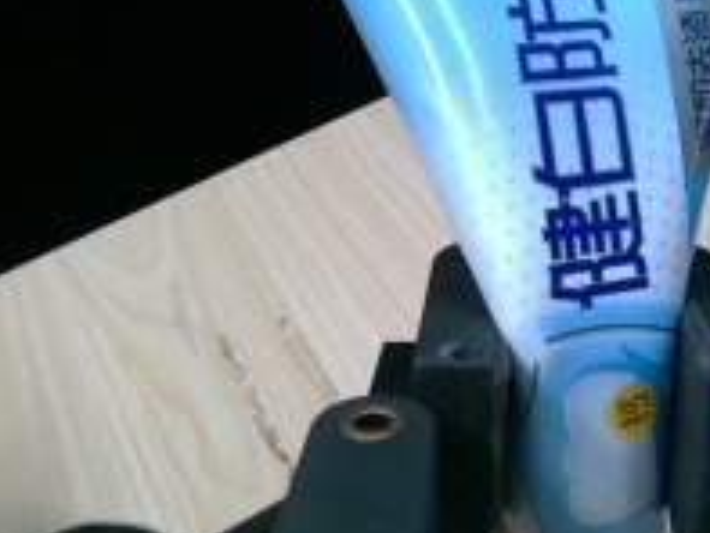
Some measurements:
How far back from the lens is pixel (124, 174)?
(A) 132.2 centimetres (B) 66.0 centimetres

B

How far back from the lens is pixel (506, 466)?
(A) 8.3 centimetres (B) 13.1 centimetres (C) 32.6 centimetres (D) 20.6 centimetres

A

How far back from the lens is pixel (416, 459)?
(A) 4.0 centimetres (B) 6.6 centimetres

B

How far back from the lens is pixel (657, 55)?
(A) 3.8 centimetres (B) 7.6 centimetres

B

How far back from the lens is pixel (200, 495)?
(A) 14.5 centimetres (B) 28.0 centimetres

B

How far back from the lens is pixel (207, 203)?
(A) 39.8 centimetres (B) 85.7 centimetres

A

